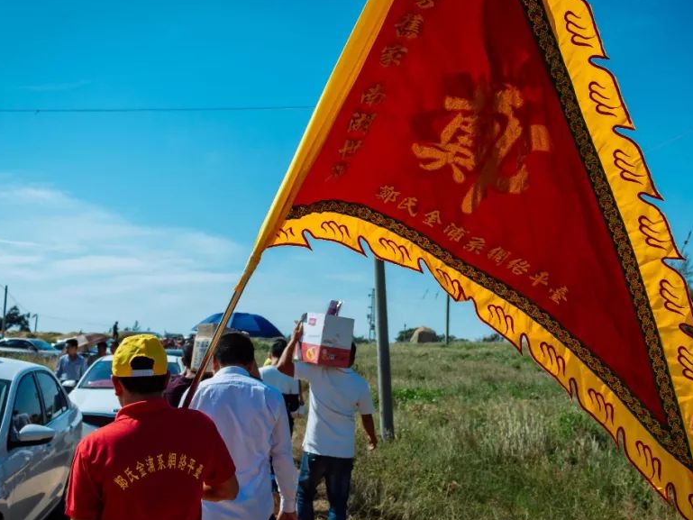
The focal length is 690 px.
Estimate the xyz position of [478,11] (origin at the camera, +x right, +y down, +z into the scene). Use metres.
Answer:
(0.61, -1.15, 3.21)

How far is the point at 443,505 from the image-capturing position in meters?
6.88

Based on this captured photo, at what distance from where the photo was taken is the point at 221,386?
156 inches

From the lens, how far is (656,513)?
570cm

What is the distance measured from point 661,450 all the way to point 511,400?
35.4ft

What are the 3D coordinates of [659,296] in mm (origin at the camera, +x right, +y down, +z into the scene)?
(1408, 166, 3043)

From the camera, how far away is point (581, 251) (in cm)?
323

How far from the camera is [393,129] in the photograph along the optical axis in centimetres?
358

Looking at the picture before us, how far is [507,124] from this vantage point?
333 centimetres

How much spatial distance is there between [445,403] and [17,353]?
27.7 meters

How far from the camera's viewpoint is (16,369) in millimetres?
6312

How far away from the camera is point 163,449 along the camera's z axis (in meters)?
2.72

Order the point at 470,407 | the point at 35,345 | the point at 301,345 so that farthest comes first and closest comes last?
the point at 35,345, the point at 470,407, the point at 301,345

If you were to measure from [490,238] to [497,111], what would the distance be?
24.8 inches

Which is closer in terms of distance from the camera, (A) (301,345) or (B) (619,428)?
(B) (619,428)

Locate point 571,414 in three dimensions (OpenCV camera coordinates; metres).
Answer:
(3.64, 2.49, 10.95)

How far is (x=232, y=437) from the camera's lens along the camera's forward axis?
3.88m

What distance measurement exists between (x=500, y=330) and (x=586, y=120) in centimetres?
109

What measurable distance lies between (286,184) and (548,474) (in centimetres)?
571

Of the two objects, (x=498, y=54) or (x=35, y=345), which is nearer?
(x=498, y=54)

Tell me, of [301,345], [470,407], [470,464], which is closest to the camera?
[301,345]

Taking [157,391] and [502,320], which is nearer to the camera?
[157,391]

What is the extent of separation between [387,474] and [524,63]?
592 centimetres
